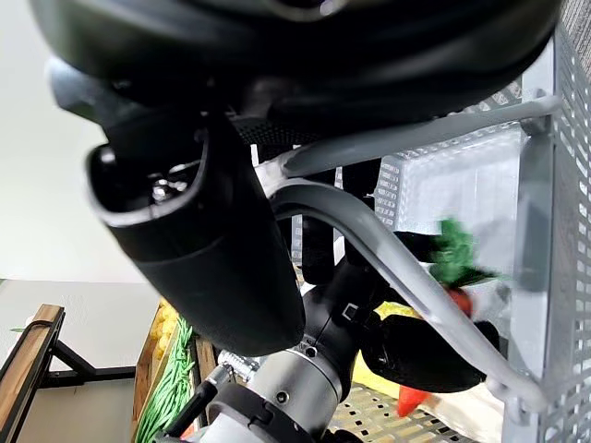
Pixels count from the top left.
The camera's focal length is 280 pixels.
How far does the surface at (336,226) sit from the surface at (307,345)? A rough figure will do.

About 0.10 meters.

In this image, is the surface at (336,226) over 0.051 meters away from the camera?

Yes.

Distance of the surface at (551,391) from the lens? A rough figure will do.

About 0.13 meters.

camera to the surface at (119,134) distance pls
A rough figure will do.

About 0.05 meters.

